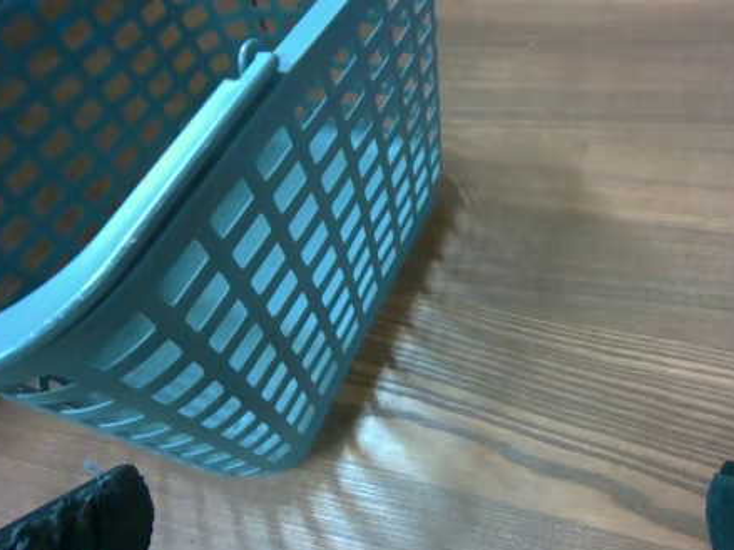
From the wrist camera view, how far is the basket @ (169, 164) from the fingertips in cm? Number only. Answer: 15.1
